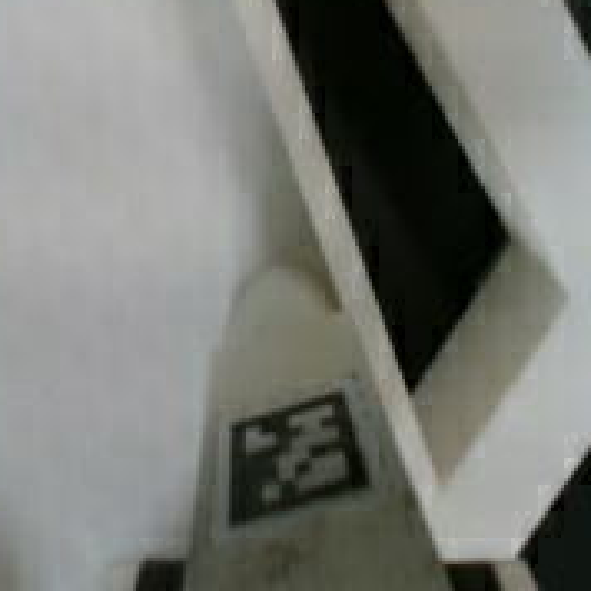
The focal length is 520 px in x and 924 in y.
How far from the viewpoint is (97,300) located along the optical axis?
13.7cm

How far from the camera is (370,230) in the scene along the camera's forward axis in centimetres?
13.8

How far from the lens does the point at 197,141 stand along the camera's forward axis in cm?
13.2

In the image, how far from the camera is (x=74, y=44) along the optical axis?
0.415 ft

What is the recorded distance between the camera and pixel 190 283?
0.452 ft

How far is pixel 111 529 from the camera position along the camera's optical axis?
14.7 centimetres

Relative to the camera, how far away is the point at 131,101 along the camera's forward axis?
129 millimetres

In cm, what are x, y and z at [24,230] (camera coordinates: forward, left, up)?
(13.3, 7.0, 0.9)

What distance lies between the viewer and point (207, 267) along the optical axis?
0.450 feet

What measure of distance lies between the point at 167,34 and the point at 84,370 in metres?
0.055

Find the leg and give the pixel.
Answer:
(300, 453)

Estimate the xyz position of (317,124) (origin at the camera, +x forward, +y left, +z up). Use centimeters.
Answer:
(13.3, -0.5, 2.4)

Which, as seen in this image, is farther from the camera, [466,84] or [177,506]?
[177,506]

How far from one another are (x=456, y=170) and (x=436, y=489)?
46 millimetres

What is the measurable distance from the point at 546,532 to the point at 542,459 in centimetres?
4.3

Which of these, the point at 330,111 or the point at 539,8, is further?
the point at 330,111

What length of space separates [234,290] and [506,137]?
68 millimetres

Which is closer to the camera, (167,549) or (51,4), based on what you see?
(51,4)
